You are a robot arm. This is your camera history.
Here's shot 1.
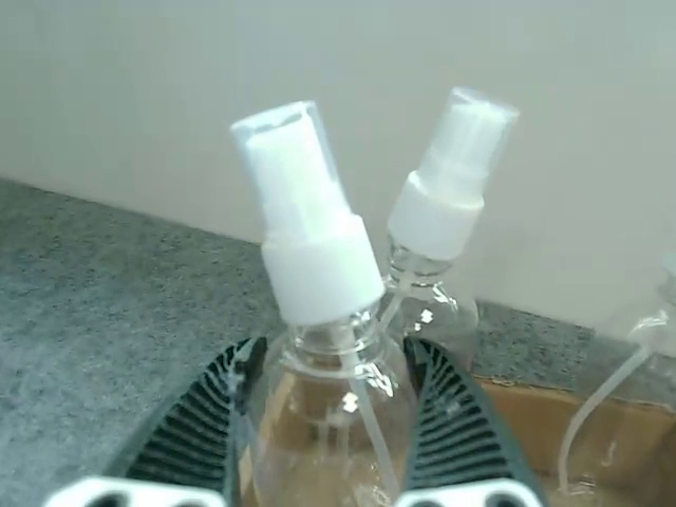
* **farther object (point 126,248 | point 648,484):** Point 126,248.
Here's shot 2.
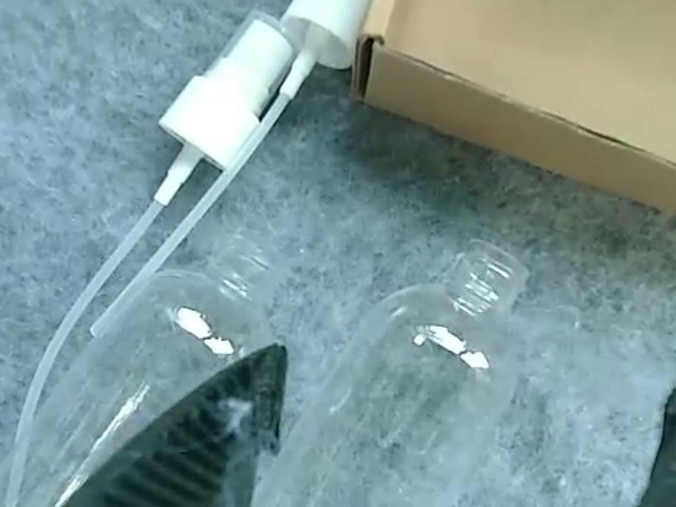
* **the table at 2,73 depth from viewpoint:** 19 centimetres.
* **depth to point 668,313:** 19 centimetres.
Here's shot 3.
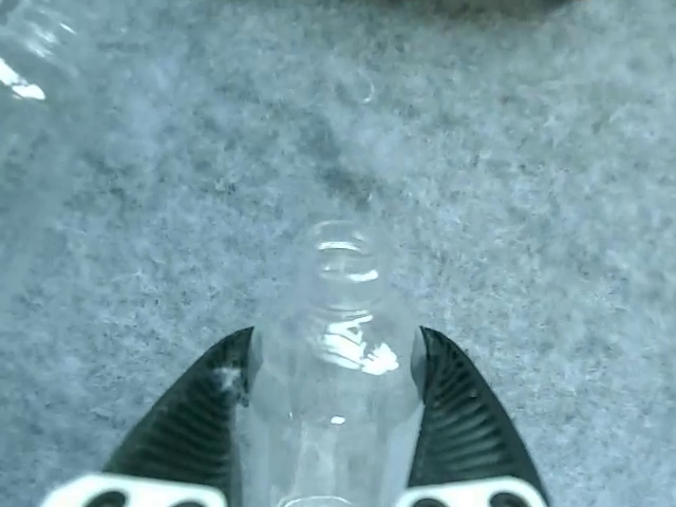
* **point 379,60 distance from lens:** 16 centimetres.
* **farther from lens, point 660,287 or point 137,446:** Point 660,287.
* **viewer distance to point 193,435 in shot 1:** 9 centimetres.
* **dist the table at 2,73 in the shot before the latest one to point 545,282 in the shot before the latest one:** 17 centimetres.
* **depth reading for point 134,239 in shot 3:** 16 centimetres.
